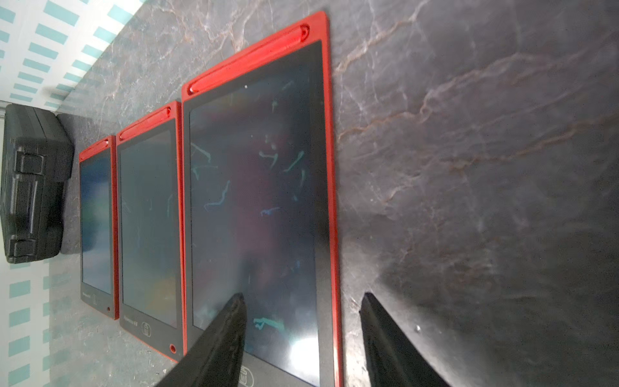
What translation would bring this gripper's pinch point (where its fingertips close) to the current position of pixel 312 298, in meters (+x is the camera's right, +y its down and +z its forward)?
(0.004, 0.009, 0.030)

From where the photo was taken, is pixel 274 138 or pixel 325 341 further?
pixel 274 138

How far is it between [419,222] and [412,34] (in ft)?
0.264

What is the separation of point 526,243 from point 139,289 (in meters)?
0.326

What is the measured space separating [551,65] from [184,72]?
0.243m

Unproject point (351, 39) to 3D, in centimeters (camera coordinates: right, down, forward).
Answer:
(2.5, -7.3, 11.5)

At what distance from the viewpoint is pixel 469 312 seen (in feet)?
0.287

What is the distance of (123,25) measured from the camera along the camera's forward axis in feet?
1.077

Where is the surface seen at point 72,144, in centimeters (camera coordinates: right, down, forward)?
(-41.9, -7.3, 39.0)

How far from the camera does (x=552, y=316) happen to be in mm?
76

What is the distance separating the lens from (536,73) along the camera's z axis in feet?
0.255

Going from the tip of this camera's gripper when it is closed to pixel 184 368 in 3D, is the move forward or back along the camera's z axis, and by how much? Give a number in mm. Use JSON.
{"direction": "back", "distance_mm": 36}

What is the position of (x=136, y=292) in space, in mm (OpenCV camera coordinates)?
(-191, 112, 246)

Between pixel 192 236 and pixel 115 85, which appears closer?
pixel 192 236

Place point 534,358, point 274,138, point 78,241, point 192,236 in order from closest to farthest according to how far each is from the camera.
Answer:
1. point 534,358
2. point 274,138
3. point 192,236
4. point 78,241

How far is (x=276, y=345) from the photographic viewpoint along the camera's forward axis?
0.139m

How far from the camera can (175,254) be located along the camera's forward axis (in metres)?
0.205

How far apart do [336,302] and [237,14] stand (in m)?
0.198

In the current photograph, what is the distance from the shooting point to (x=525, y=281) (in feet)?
0.260

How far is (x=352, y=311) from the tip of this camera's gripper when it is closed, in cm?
3.2

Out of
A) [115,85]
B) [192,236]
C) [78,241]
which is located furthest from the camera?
[78,241]

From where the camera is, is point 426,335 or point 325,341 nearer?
point 426,335

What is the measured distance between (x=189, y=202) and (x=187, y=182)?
1.7 centimetres

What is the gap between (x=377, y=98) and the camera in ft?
0.352

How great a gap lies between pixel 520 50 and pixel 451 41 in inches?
0.93

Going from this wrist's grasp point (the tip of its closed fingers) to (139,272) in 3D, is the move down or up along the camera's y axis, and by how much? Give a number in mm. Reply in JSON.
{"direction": "down", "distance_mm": 38}

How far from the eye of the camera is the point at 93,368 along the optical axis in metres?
0.325
